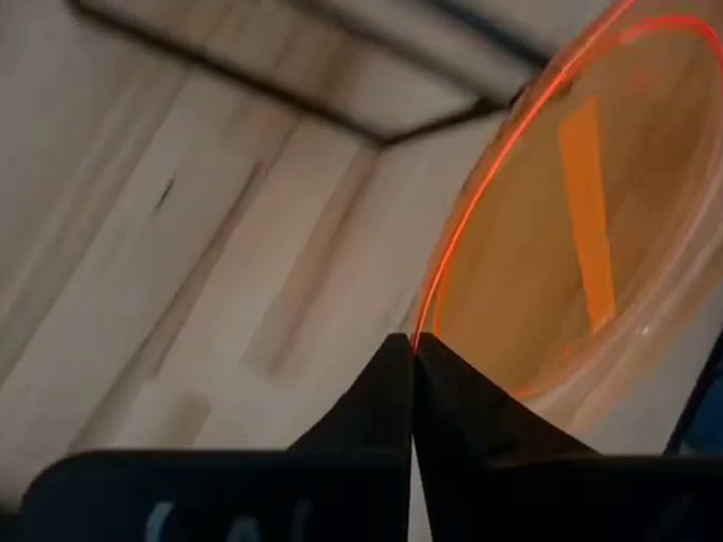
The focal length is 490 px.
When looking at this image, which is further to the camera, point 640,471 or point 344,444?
point 344,444

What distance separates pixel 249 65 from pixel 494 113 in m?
0.186

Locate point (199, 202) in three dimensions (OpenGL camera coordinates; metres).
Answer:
(-0.101, 0.043, -0.307)

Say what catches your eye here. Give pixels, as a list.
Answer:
- orange plate (595, 243)

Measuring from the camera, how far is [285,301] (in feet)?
1.091

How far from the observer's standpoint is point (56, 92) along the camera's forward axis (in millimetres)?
275

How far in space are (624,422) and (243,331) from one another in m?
0.370

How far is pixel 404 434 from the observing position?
0.208ft

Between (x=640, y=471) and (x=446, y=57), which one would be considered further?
(x=446, y=57)

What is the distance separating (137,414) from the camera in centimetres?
30.8

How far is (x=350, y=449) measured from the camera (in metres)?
0.058

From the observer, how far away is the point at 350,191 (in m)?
0.340

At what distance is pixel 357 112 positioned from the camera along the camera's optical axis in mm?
336

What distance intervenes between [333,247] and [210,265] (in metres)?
0.083

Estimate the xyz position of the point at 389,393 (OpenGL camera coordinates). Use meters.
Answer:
(0.004, -0.019, -0.075)

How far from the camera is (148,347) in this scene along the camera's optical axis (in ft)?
1.002
